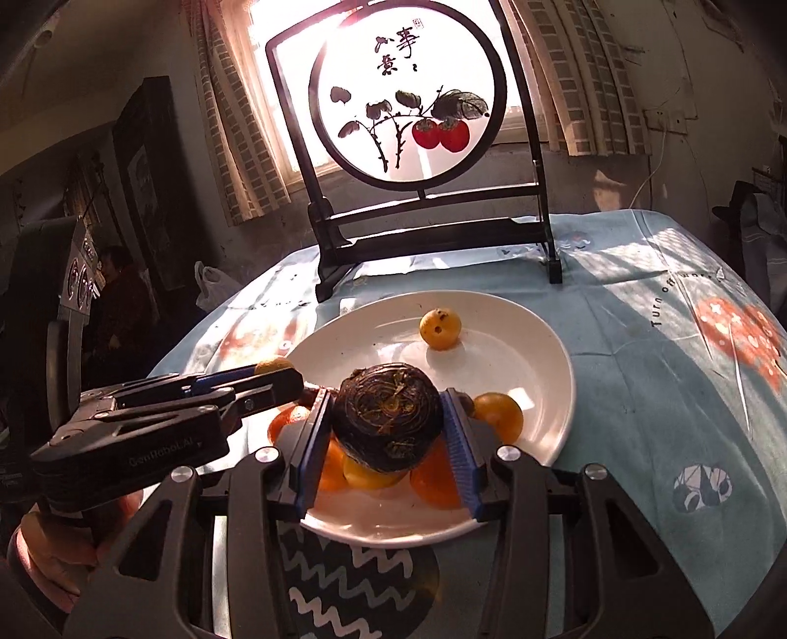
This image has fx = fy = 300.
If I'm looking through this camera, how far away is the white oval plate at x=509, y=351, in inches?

approximately 10 inches

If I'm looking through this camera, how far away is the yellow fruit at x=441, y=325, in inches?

approximately 11 inches

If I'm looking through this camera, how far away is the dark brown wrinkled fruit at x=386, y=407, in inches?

approximately 4 inches

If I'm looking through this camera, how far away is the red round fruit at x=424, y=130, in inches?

approximately 14 inches

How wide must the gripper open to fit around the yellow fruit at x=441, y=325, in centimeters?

approximately 4 centimeters

